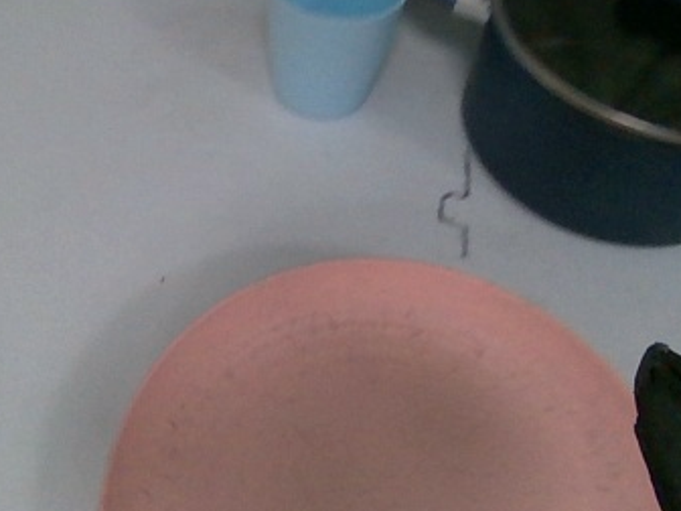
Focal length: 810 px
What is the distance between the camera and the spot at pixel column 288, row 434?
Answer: 35.2 centimetres.
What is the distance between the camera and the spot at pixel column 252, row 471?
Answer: 34.1 centimetres.
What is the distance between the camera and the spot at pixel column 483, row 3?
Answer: 41.9 centimetres.
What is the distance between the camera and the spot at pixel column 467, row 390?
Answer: 37.6 centimetres.
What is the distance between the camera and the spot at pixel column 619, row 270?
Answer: 43.2 centimetres.
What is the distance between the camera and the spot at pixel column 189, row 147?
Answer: 44.1 centimetres.
